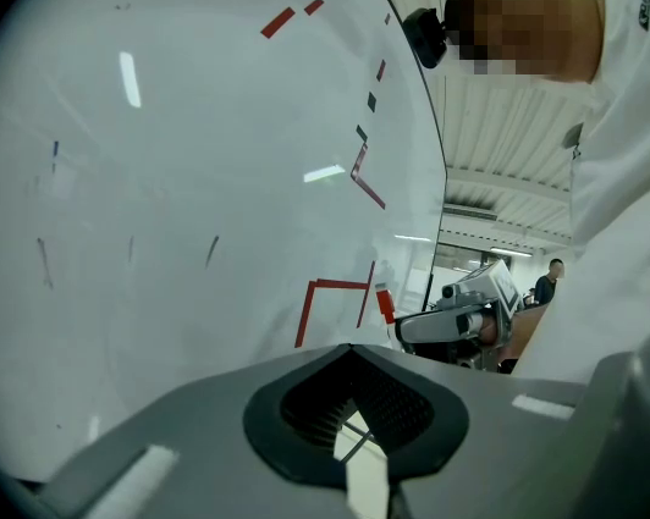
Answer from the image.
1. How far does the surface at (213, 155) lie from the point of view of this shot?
roughly 110 mm
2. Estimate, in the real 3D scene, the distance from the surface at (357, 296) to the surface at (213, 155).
roughly 260 mm
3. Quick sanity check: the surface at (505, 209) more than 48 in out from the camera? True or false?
true
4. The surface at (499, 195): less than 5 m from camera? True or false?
true
